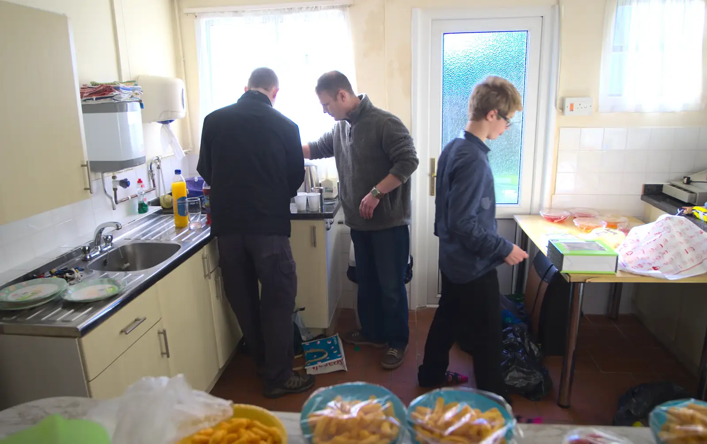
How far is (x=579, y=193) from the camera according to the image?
3.02m

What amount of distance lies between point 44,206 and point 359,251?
1.54m

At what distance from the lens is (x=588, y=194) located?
3.01m

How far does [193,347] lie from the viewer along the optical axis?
2178 mm

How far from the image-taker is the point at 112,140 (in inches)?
84.3

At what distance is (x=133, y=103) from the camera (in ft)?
7.38

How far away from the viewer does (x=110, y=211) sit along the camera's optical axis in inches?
96.3

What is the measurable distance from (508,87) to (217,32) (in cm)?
201

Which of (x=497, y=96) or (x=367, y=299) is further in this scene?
(x=367, y=299)

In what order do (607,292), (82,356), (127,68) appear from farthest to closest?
(607,292), (127,68), (82,356)

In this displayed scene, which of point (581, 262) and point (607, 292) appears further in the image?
point (607, 292)

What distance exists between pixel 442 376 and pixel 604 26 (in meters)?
2.16

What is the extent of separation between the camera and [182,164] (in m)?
3.23

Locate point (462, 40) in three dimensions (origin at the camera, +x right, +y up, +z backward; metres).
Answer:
(0.67, 1.12, -2.97)

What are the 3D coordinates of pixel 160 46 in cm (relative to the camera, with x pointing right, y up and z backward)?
(-117, 106, -292)

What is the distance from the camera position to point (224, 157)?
7.04ft

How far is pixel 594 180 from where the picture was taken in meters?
2.98

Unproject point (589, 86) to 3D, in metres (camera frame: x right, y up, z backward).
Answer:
(1.40, 0.80, -2.86)

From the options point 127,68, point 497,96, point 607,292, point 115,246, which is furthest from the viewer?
point 607,292

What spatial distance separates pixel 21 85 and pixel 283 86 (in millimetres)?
1735

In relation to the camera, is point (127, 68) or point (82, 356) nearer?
point (82, 356)

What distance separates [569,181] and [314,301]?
1.74 meters

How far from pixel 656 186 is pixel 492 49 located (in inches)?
51.1
